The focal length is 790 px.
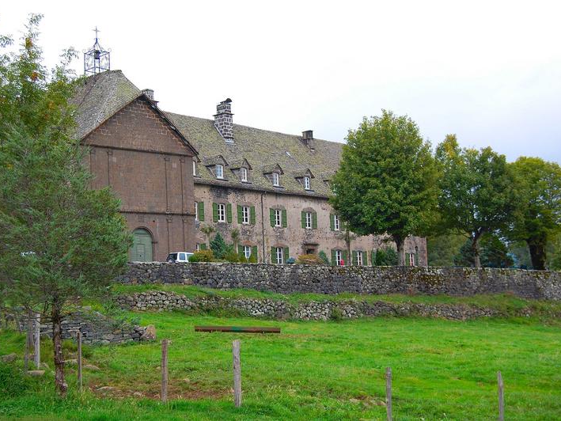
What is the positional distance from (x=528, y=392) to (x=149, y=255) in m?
26.0

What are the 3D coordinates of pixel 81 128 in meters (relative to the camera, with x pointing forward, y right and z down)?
(41.47, -10.45, -4.29)

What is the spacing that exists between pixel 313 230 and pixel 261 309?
76.7ft

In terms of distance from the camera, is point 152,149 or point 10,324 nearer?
point 10,324

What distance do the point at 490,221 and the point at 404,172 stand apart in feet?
39.4

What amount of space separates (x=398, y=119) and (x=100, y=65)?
19.2 metres

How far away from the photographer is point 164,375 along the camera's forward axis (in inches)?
675

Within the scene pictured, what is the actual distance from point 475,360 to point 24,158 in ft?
49.5

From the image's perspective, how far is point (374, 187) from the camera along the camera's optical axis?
156 ft

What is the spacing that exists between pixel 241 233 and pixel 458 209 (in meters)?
15.7

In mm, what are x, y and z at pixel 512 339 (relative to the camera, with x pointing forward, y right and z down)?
(32717, 9540, 5324)

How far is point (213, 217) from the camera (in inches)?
2009

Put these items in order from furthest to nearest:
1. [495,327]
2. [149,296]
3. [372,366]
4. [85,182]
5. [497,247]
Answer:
[497,247]
[495,327]
[149,296]
[372,366]
[85,182]

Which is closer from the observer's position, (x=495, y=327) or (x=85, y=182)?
(x=85, y=182)

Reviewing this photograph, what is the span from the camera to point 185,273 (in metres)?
35.5

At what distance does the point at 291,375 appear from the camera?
2030 centimetres

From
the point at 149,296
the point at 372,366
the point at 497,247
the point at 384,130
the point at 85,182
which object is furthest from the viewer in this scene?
the point at 497,247

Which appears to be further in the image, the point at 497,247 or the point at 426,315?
the point at 497,247

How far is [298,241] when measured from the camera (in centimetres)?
5686

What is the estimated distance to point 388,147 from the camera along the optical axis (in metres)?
48.0

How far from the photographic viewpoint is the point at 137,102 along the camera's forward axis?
4274 centimetres

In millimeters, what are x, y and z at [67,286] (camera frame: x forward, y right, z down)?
(17269, -4648, 1650)

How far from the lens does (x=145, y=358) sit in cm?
2253
